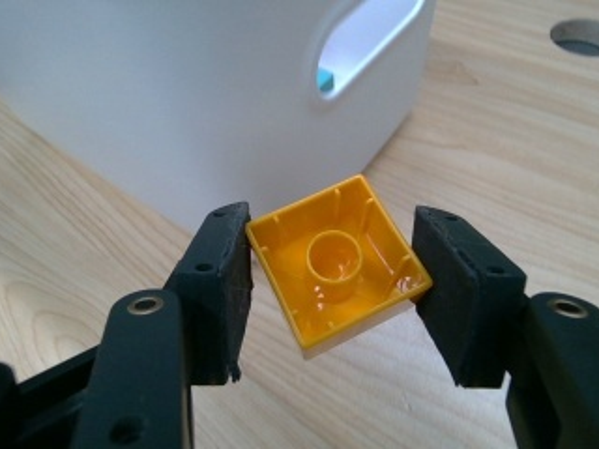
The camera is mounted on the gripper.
Tell me whether pixel <579, 251> is closer to the camera than the white bin near <184, 92>. no
Find the wooden table. Give the pixel, then the depth in inches. <556, 169>, 9.0 inches
Need depth of pixel <85, 77> from the camera. I need it in inches. Number only. 5.5
